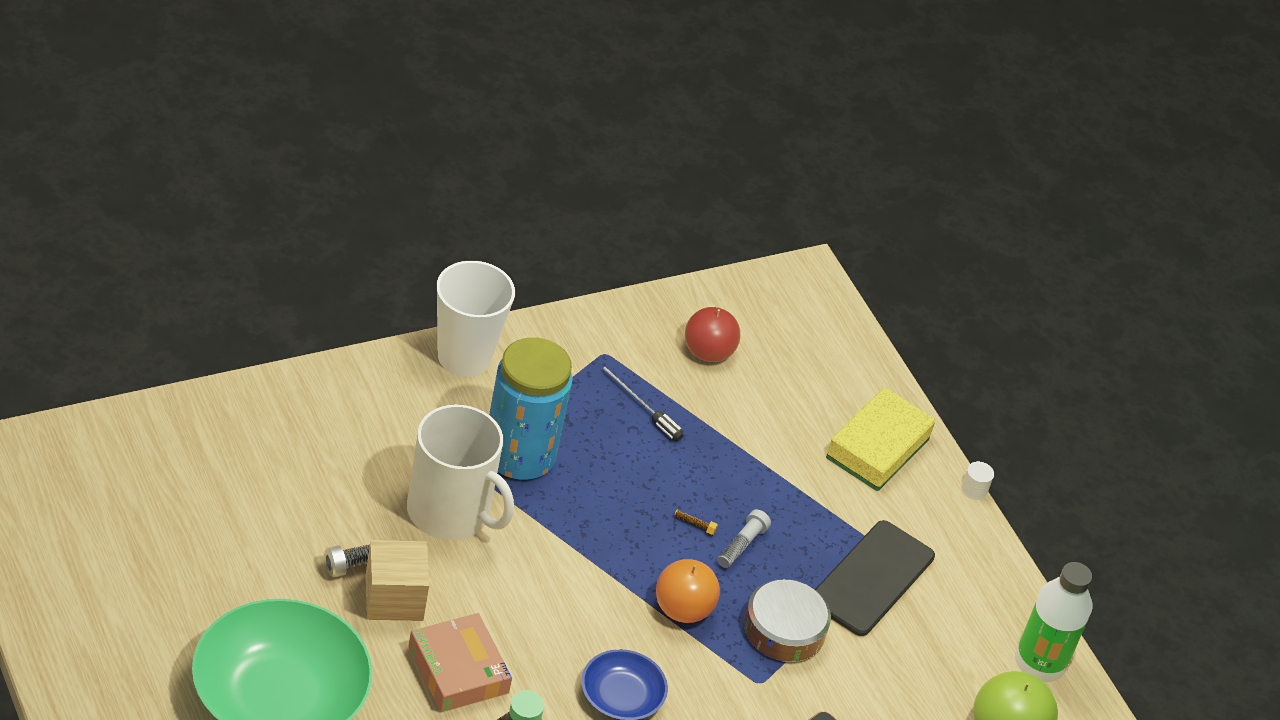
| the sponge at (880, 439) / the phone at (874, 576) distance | 0.17 meters |
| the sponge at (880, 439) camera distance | 3.14 meters |
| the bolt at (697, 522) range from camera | 3.05 meters |
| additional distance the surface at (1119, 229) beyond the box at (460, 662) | 1.84 meters |
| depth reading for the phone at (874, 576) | 3.04 meters |
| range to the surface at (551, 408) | 2.98 meters |
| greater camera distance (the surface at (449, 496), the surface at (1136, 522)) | The surface at (1136, 522) |
